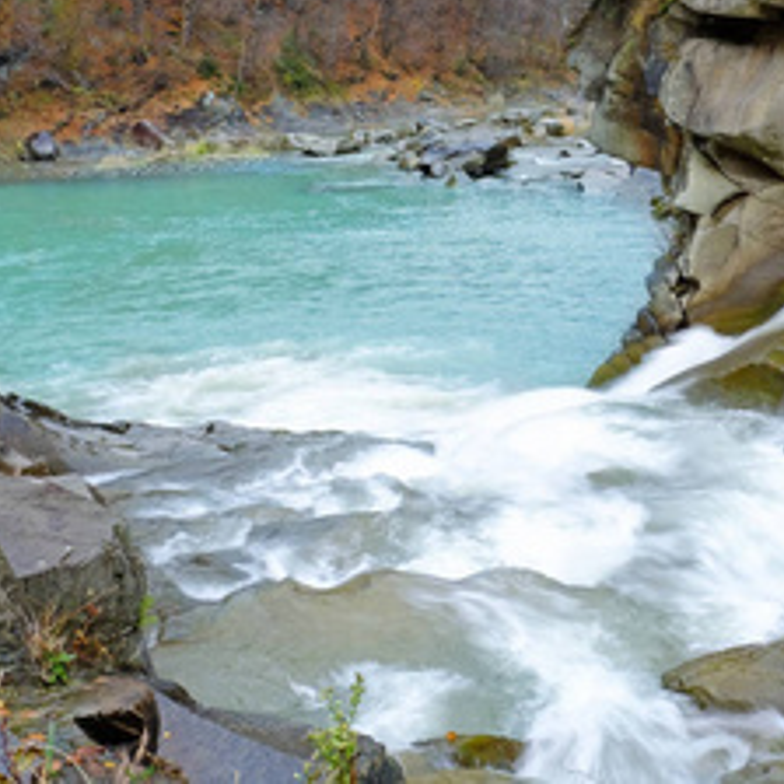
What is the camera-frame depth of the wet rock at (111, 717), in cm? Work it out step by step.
Edges: (71, 716), (161, 716)
True size across the view ≈ 23.9 cm
Apparent size = 161 − 71 = 90 px
Focal length ≈ 1020 px
Depth = focal length × true size / apparent size = 1020 × 23.9 / 90 = 270.9 cm
